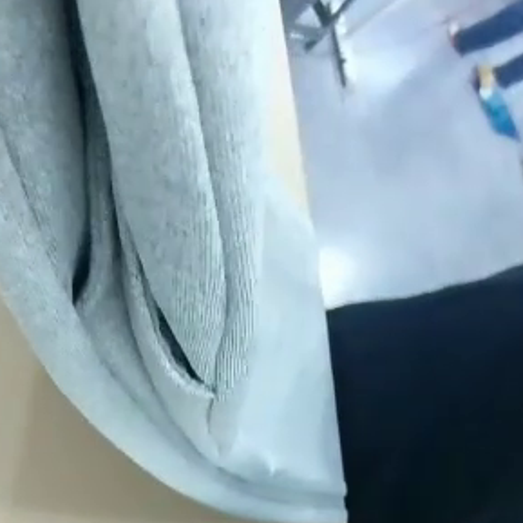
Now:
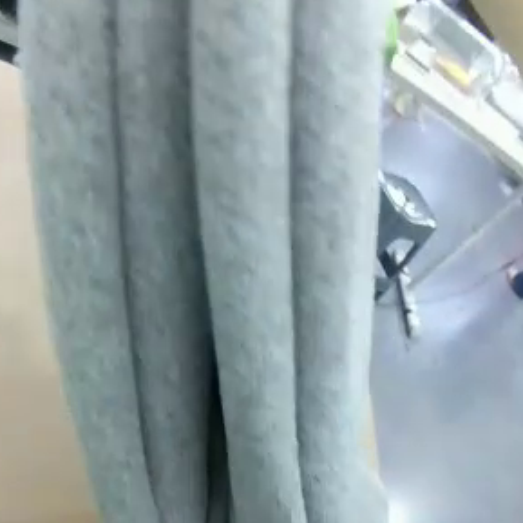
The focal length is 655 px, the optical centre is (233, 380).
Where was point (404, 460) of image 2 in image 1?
[338, 209]
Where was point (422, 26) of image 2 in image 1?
out of view
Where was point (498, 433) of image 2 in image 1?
[434, 186]
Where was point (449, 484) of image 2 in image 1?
[384, 234]
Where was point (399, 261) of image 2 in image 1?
[334, 10]
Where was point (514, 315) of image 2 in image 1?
[454, 72]
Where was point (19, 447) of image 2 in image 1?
out of view
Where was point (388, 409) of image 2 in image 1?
[321, 158]
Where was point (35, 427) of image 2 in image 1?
out of view
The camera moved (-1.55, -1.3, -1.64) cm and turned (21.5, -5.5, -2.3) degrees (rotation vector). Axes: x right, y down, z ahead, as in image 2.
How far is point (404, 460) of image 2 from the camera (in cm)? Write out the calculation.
Match in image 1: (338, 209)
Lens distortion: too large to triangulate
Depth by eye ≈ 209.8 cm
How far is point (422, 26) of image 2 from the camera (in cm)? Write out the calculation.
Match in image 1: out of view, so can't triangulate
Depth by eye ≈ 167.6 cm
